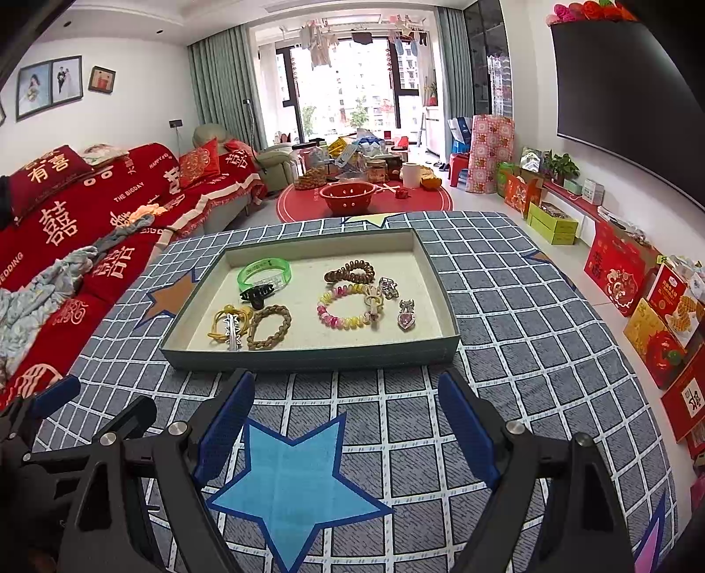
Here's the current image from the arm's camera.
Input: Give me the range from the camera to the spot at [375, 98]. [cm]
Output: The spot at [375, 98] sits about 361.6cm away.
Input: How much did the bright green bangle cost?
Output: I can't tell its price from the photo.
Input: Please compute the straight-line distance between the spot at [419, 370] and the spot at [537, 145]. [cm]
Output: Approximately 286.1cm.
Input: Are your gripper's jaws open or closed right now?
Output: They're open.
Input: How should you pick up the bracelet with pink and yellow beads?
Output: Gently, without tugging its beads.
